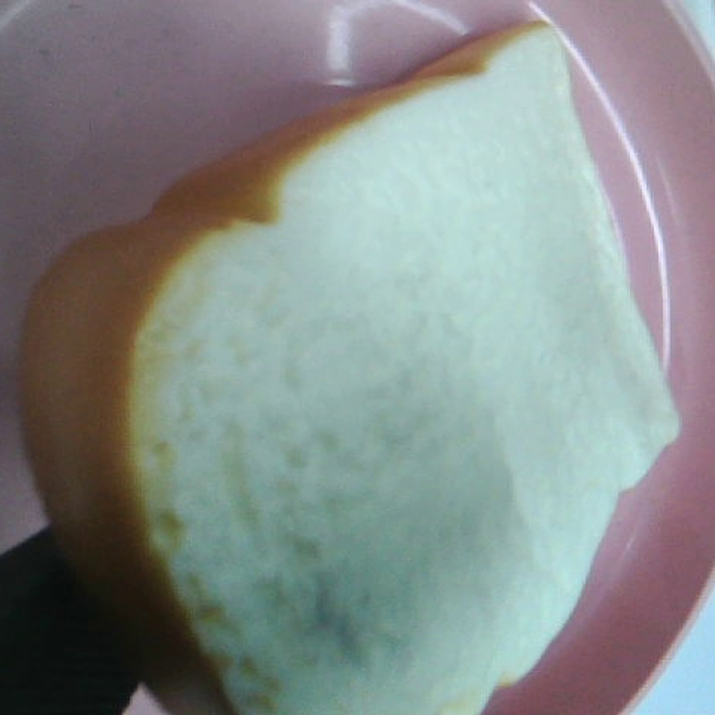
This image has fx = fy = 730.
Project the fingertip-to-plate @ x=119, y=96 vector onto the approach axis: how long is it?
1: 2.1 centimeters 2: 1.1 centimeters 3: 0.6 centimeters 4: 3.8 centimeters
4: 3.8 centimeters

In the wrist-mounted camera's picture, how far above or below the tool's aim does the plate appear?
1: 6.4 centimeters up 2: 6.4 centimeters down
1: 6.4 centimeters up

Left or right of the claw is the plate?
1: left 2: right
1: left

